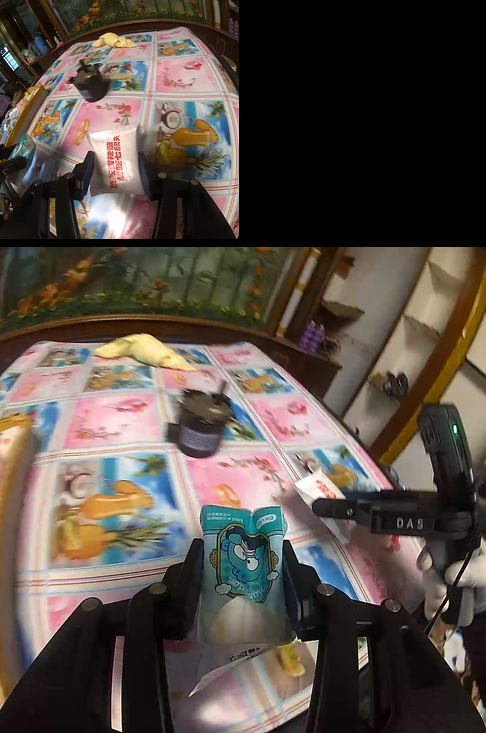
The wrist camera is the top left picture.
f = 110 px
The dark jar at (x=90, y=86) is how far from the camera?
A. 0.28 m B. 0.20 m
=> B
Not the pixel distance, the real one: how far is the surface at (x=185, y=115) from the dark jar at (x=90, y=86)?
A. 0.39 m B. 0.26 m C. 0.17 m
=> C
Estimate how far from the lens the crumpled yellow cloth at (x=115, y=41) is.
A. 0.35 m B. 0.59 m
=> A
